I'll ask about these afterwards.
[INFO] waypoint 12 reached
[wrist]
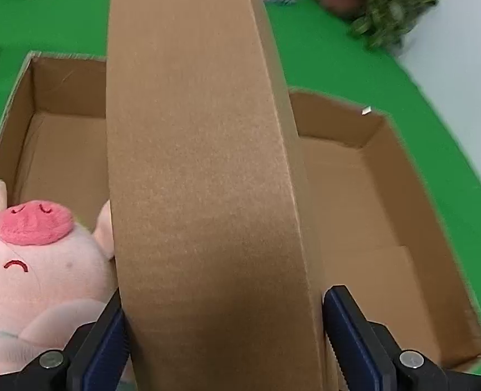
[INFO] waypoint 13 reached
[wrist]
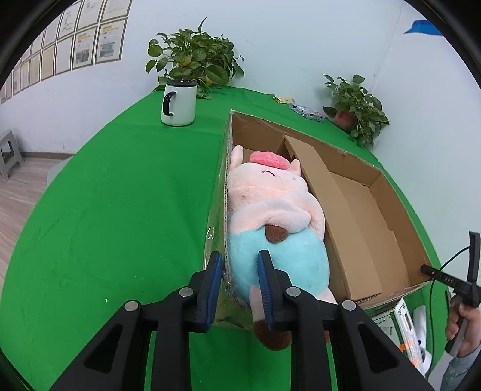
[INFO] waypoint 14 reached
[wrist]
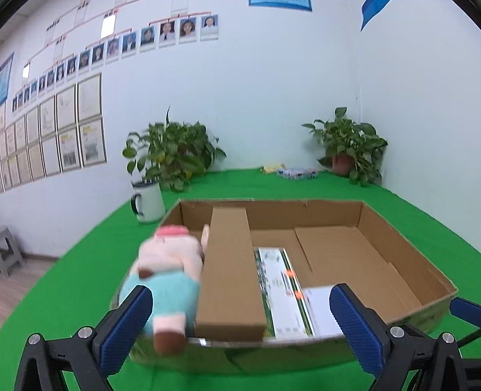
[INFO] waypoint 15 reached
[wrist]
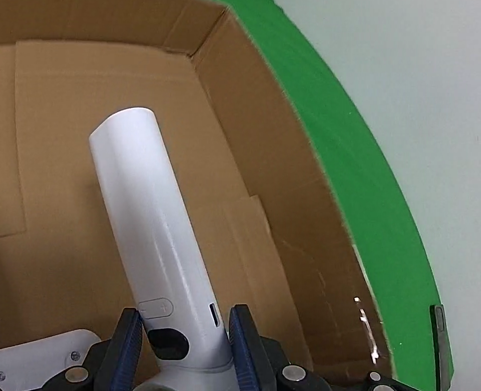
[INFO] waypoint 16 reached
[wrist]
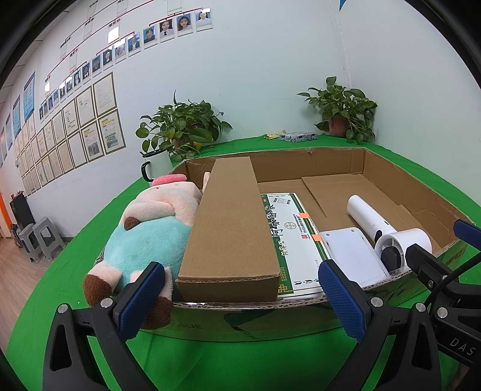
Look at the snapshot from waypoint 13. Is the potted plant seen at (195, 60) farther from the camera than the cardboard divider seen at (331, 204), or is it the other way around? It would be the potted plant.
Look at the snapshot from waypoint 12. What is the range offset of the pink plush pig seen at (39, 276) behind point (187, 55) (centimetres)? Around 5.3 cm, I think.
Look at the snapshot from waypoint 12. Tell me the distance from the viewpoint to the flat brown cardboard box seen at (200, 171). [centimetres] That's 10.4 cm.
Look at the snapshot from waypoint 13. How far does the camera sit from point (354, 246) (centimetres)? Depth: 16.3 cm.
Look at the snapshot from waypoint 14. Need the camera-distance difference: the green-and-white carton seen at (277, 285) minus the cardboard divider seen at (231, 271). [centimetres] My estimate is 4.7 cm.
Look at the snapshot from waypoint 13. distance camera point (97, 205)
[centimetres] About 21.3 cm from the camera.
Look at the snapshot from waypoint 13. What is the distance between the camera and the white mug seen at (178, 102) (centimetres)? About 37.6 cm.
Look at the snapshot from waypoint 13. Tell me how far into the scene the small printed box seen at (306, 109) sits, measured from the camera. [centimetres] 82.4 cm, roughly.
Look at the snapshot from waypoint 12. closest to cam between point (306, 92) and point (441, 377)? Point (441, 377) is nearer.
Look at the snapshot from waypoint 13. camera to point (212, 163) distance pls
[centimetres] About 34.3 cm.
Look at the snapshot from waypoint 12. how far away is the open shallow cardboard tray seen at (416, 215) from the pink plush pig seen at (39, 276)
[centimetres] roughly 42.3 cm
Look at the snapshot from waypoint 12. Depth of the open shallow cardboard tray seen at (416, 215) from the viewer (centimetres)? Roughly 40.9 cm.
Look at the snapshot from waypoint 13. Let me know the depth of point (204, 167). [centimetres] It's roughly 32.7 cm from the lens.
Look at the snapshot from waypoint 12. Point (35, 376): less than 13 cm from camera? Yes
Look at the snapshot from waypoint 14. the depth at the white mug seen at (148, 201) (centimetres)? 52.8 cm or so.
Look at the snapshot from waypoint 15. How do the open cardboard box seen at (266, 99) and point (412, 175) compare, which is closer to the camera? The nearer one is the open cardboard box seen at (266, 99).
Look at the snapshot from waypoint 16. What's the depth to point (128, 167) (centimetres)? Depth: 103.3 cm.
